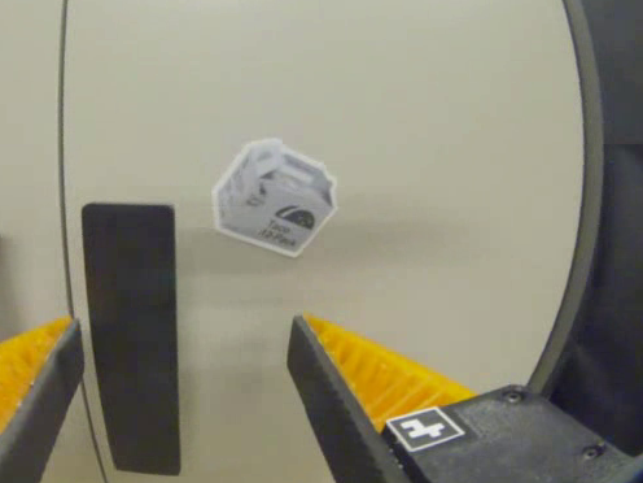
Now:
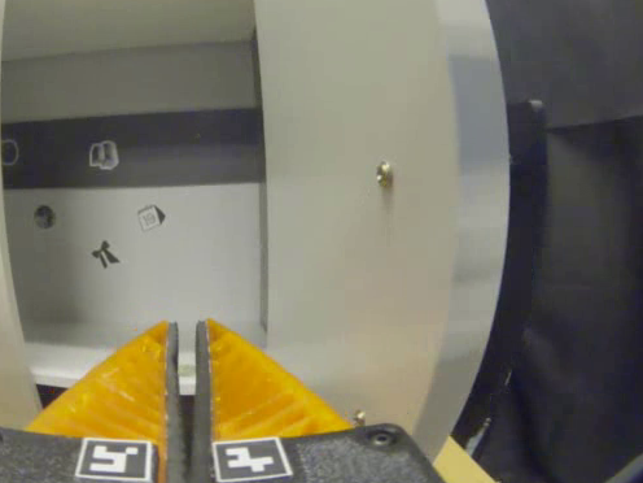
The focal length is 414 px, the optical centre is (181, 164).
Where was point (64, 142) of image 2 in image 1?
hidden
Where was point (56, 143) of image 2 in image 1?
hidden
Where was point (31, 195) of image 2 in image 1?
hidden
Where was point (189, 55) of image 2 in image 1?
hidden
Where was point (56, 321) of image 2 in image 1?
hidden
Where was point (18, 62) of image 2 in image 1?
hidden
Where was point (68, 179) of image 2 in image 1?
hidden
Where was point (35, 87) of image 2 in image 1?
hidden
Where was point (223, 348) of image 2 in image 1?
moved
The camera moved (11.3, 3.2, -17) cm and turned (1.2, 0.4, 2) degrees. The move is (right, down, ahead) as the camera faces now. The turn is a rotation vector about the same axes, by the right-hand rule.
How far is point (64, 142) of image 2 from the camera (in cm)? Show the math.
Match in image 1: hidden, so can't triangulate
Estimated depth: about 65.0 cm
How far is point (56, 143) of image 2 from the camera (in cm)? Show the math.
Match in image 1: hidden, so can't triangulate
Estimated depth: about 65.2 cm
